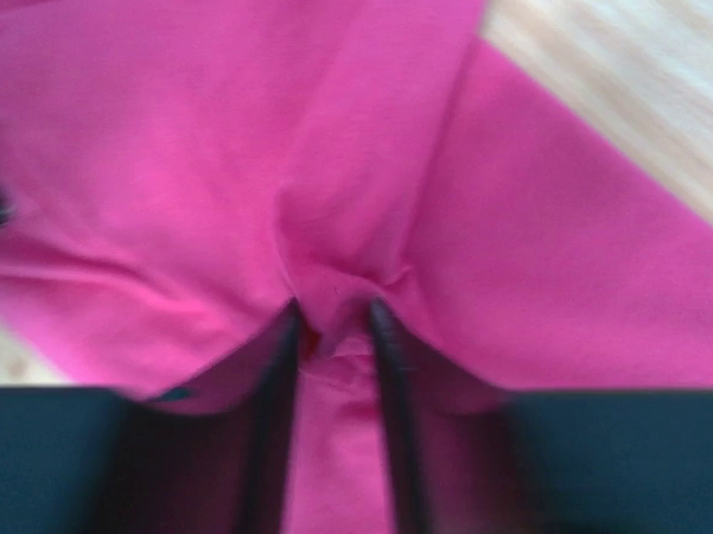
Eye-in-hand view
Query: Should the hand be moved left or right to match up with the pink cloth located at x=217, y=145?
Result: Left, no doubt.
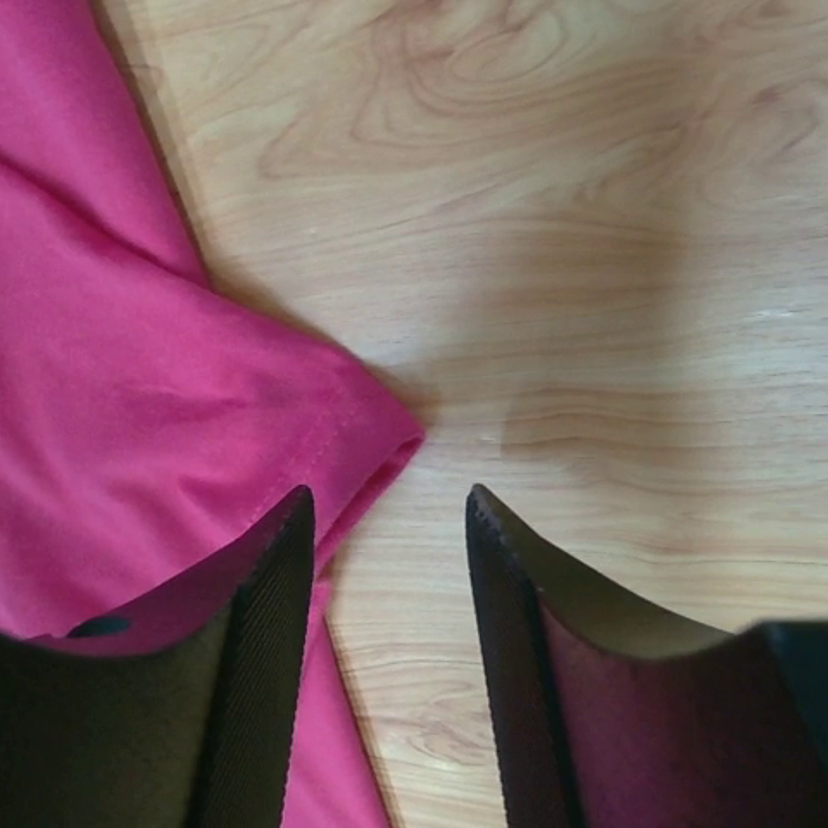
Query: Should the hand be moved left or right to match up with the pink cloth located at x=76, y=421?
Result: Left, no doubt.
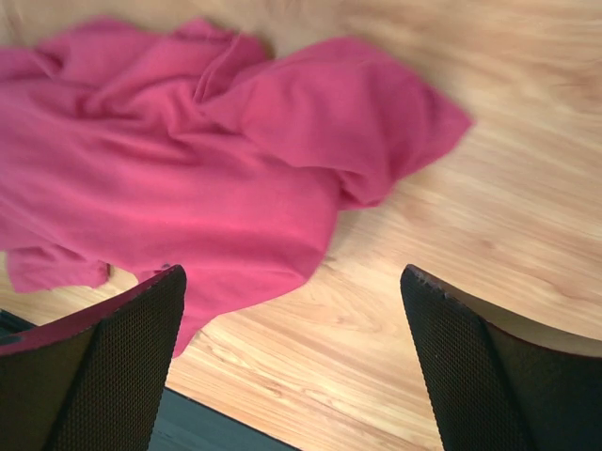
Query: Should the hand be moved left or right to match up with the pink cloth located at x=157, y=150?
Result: Left, no doubt.
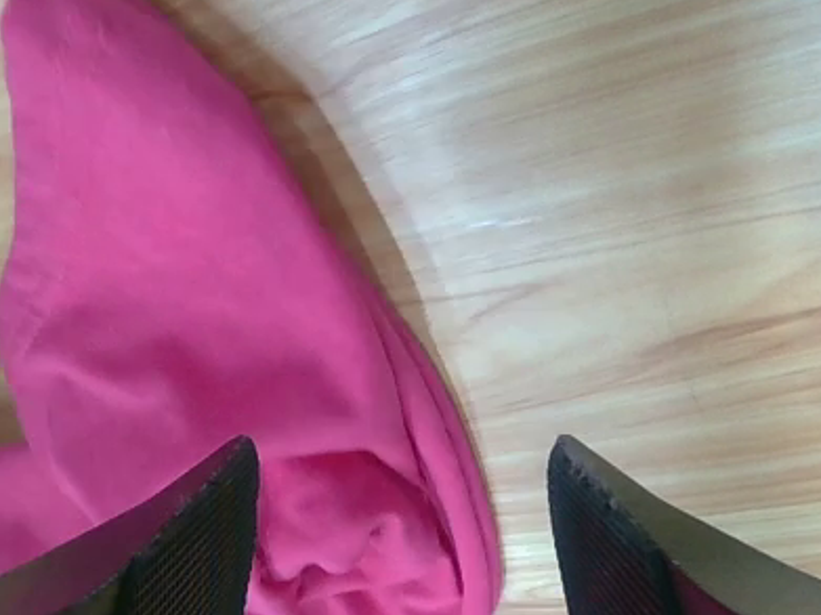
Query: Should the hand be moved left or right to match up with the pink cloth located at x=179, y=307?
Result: Left, no doubt.
